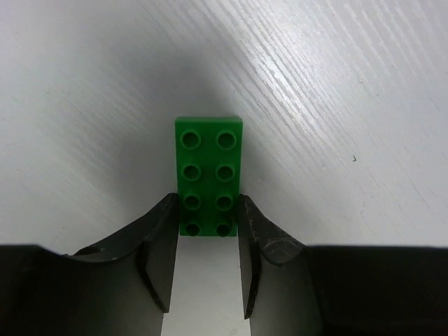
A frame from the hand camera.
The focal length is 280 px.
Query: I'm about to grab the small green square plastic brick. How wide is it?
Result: about 3.1 cm
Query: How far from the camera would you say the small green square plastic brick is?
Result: about 12.8 cm
